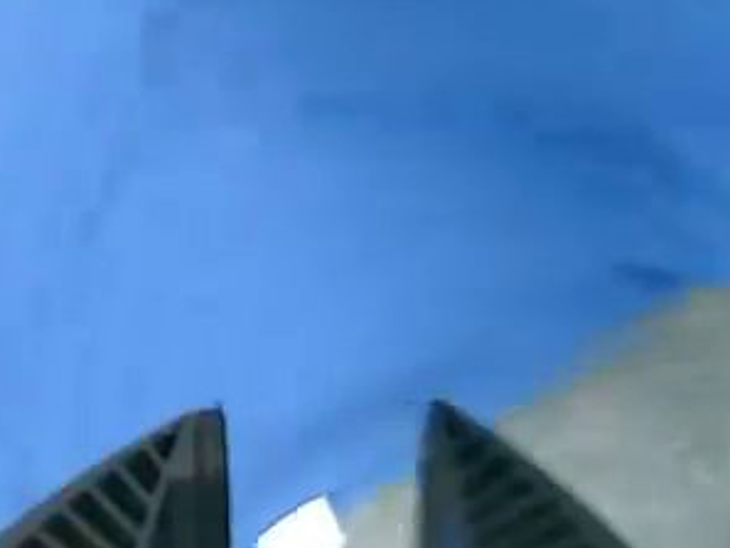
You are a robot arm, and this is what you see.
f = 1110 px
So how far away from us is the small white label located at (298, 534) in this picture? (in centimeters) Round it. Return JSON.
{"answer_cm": 25}
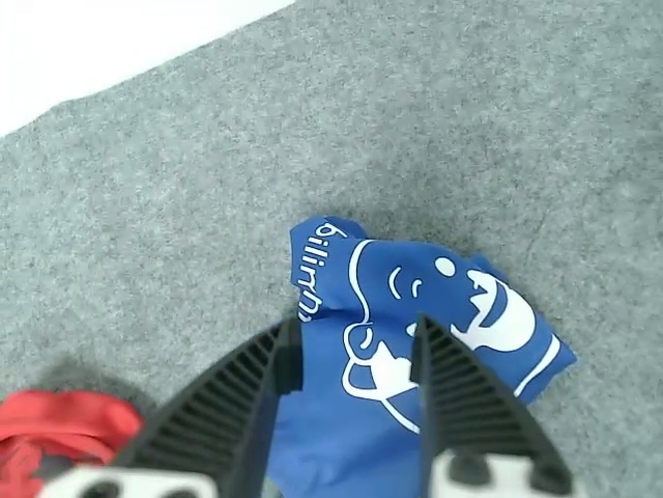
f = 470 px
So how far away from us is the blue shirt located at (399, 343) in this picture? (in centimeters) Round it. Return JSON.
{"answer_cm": 25}
